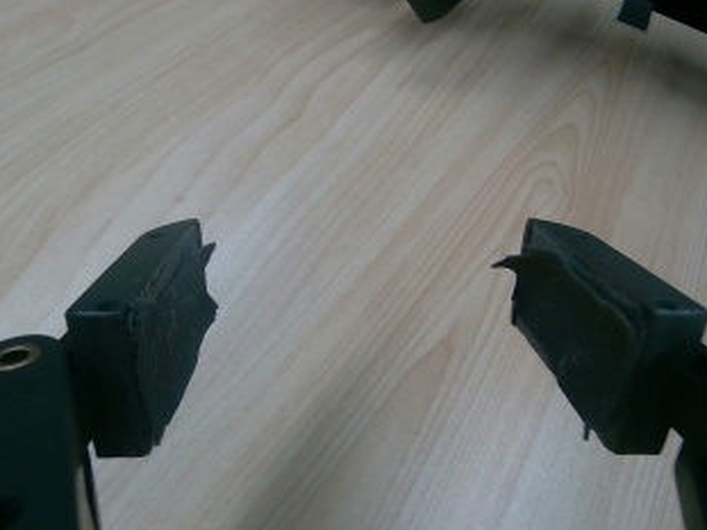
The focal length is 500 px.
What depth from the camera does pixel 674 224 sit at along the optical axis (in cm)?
23.5

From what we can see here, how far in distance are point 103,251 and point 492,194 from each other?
0.16 m

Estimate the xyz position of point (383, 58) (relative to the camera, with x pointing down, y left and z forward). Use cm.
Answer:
(-11.3, -1.6, 27.1)

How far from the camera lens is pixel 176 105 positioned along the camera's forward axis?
0.710ft

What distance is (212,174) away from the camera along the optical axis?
198 mm

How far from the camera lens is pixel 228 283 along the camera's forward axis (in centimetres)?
17.1

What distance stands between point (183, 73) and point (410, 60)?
0.405ft

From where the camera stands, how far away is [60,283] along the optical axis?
15.8 cm

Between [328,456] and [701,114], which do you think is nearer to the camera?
[328,456]

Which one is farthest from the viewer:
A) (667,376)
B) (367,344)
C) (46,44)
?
(46,44)

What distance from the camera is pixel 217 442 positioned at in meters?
0.14

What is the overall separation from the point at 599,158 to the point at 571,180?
0.03 m

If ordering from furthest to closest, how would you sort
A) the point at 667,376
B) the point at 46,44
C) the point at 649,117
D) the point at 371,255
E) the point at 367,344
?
the point at 649,117 > the point at 46,44 > the point at 371,255 > the point at 367,344 > the point at 667,376

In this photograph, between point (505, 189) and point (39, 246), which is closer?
point (39, 246)

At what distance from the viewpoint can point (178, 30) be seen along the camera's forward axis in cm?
24.9

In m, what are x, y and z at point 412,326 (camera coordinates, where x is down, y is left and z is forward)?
(0.022, -0.021, 0.176)

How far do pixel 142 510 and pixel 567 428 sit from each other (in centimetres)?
13.3

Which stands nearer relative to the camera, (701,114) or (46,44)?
(46,44)

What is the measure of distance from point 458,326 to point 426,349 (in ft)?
0.05

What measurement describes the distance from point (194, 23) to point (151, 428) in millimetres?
242

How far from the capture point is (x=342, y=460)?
0.14m

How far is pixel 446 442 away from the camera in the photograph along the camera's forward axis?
0.508ft

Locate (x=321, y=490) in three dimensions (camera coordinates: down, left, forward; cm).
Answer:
(6.4, 0.9, 14.0)
